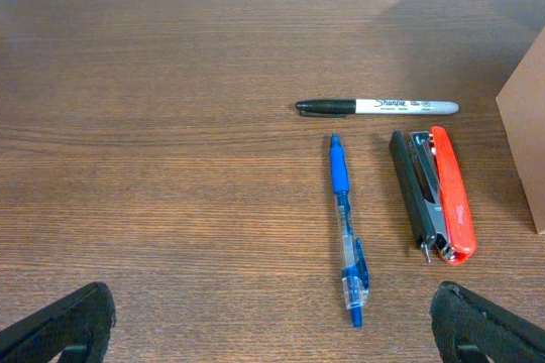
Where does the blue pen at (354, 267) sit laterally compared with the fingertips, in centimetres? right by 4.9 cm
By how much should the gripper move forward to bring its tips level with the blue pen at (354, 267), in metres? about 0.087 m
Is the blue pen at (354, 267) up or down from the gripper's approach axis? down
